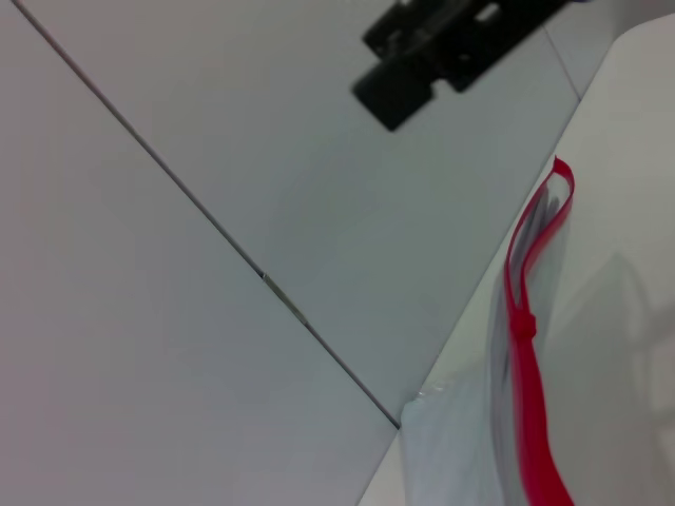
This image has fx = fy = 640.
Depth to the spot at pixel (371, 234), please. Answer: 18.7 inches
From this vantage point, how far off is the spot at pixel (510, 356)? Answer: 18.3 inches
Please tell me the depth of the spot at pixel (278, 76) as seen from the camera. Answer: 16.6 inches
distance from camera to the spot at pixel (20, 361)? Answer: 12.7 inches
i need the depth for the spot at pixel (55, 92) Answer: 13.2 inches
Check: the spot at pixel (17, 423) nearer than 6 inches to camera? Reply YES or NO. Answer: NO
the depth at the spot at pixel (36, 462)? Answer: 12.8 inches
